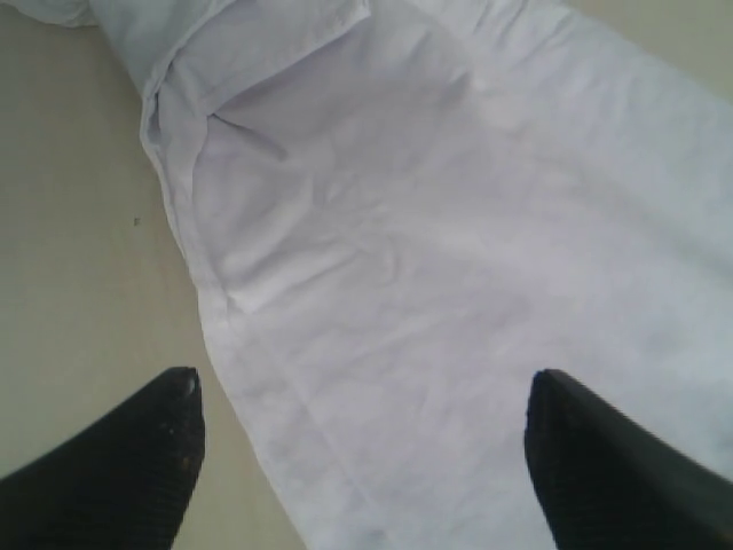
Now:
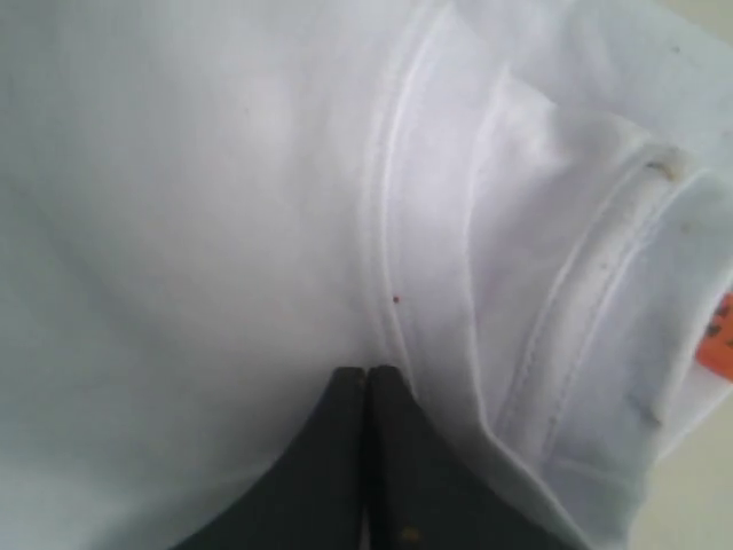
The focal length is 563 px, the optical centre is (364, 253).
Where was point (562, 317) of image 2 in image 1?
out of view
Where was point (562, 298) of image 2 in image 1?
out of view
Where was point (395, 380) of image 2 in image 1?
on the gripper
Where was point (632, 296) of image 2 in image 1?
out of view
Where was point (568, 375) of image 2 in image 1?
out of view
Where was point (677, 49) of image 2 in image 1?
out of view
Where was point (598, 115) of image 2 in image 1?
out of view
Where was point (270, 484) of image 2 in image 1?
on the gripper
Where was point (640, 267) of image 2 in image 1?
out of view
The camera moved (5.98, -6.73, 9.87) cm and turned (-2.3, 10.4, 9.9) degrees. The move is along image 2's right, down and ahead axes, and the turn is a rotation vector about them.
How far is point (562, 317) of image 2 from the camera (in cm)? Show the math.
In image 1: out of view, so can't triangulate
Estimated depth ≈ 12.8 cm
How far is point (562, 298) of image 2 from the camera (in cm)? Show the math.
In image 1: out of view, so can't triangulate
Estimated depth ≈ 12.9 cm
